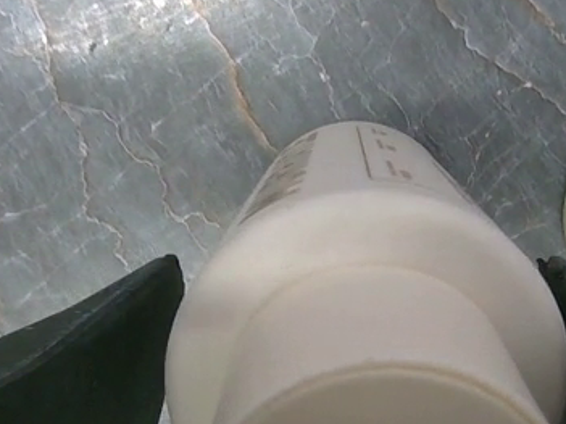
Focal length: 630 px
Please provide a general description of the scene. A pale, cream-coloured container with printed markings on its side is seen from close up, between dark gripper fingers at the left and right edges. Behind it is a grey, stone-like surface crossed by white and brownish veins.
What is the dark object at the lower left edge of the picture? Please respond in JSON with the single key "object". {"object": "gripper finger"}
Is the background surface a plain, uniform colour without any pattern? No, it is veined.
Between the worktop at x=92, y=12 and pixel x=186, y=366, what's the distance, in centimetres? No need to be exact. 15 centimetres
Work out how far pixel x=382, y=52 is from the cream bottle at x=373, y=352. Measure in centimetres. No need to be exact. 16 centimetres
Which one's further back, pixel x=382, y=52 or the cream bottle at x=373, y=352? Pixel x=382, y=52
